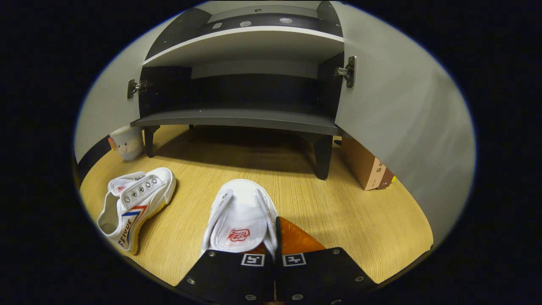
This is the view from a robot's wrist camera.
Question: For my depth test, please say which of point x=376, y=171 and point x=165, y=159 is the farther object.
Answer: Point x=165, y=159.

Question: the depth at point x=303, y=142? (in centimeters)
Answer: Around 40.5 cm.

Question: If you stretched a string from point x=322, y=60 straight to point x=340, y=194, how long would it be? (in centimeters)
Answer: Around 37.0 cm.

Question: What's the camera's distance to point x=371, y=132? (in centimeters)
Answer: Around 11.5 cm.

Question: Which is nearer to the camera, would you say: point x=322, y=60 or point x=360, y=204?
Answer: Point x=360, y=204.

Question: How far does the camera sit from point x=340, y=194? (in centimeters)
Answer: Around 22.6 cm.

